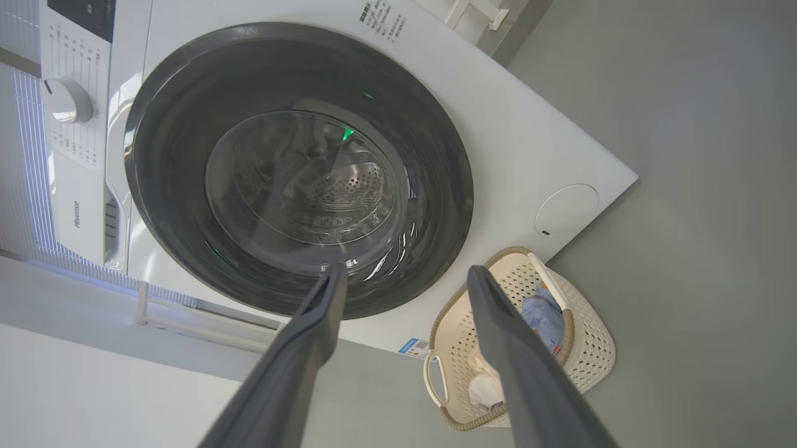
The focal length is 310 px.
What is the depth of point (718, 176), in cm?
40.5
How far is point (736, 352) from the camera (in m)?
0.323
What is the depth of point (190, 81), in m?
0.324
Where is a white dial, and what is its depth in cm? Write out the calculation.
Location: (65, 100)
Edges: (65, 77), (68, 123)
Apparent size = sqrt((68 - 65)^2 + (123 - 77)^2) = 46 px
Actual size: about 5.1 cm
Depth = focal length * actual size / apparent size = 310 * 5.1 / 46 = 34.4 cm
